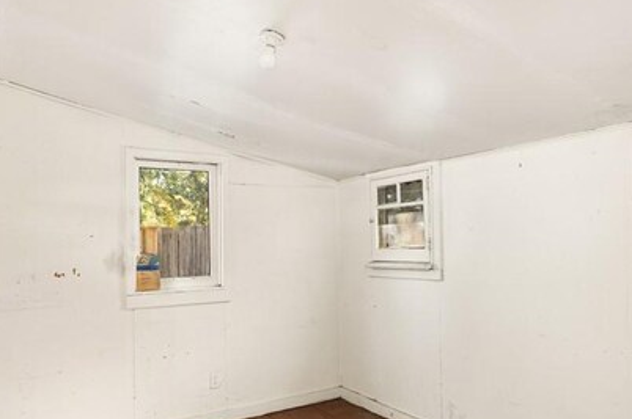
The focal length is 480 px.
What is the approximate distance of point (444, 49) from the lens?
1.76m

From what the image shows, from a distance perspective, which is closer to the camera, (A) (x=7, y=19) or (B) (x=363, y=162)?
(A) (x=7, y=19)

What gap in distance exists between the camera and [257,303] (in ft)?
12.2

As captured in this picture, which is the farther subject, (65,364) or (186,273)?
(186,273)

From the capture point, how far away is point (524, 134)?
2.50 m

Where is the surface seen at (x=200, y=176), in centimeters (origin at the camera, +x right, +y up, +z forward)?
(-87, 24, 367)

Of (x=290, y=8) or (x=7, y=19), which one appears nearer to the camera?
(x=290, y=8)

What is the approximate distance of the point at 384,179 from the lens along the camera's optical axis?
144 inches

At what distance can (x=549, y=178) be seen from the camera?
251 centimetres

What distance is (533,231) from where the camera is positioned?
8.44 ft

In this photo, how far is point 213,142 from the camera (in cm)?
355

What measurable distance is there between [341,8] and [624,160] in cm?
150

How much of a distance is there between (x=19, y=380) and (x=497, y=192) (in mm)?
3049

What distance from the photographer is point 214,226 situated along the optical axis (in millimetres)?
3659

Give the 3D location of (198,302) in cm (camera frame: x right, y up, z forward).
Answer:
(-85, -68, 346)

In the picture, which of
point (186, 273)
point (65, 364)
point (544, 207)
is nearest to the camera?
point (544, 207)

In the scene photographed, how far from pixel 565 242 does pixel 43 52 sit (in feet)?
9.05

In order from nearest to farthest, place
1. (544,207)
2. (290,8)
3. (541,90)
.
(290,8) → (541,90) → (544,207)

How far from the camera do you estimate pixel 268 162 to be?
3855 millimetres

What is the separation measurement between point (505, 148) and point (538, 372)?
4.08 feet

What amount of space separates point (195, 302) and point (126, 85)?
1556 mm

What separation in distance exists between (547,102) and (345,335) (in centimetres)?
256

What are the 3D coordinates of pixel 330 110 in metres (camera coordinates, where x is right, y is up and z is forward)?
(0.08, 0.51, 2.57)
